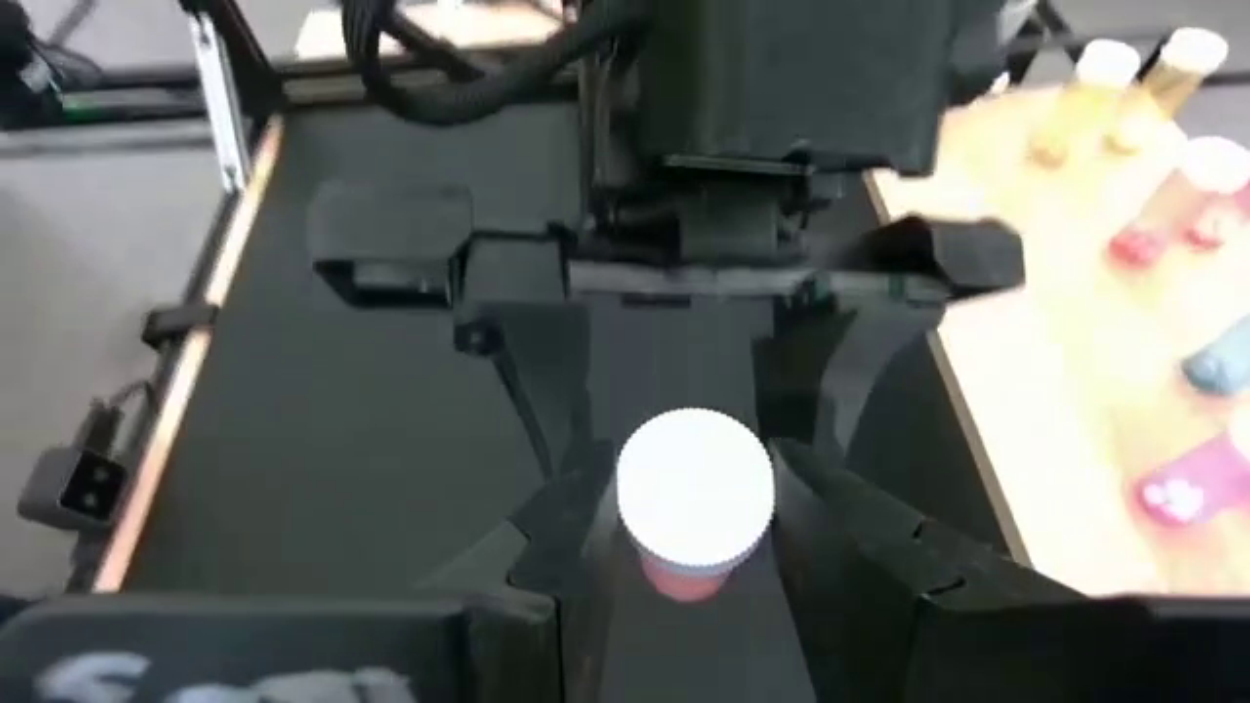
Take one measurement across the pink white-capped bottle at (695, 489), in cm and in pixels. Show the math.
True span ≈ 2.9 cm
Opposite edges: (662, 413), (731, 572)
Apparent span = √((731 − 662)² + (572 − 413)²) = 173 px
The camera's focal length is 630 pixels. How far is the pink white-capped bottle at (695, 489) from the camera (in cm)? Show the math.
Depth = focal length × true span / apparent span = 630 × 2.9 / 173 = 10.6 cm
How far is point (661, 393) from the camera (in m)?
0.471
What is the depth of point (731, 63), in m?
0.109
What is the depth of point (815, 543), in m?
0.081
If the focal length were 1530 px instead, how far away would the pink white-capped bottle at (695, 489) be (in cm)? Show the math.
Depth = focal length × true span / apparent span = 1530 × 2.9 / 173 = 25.6 cm
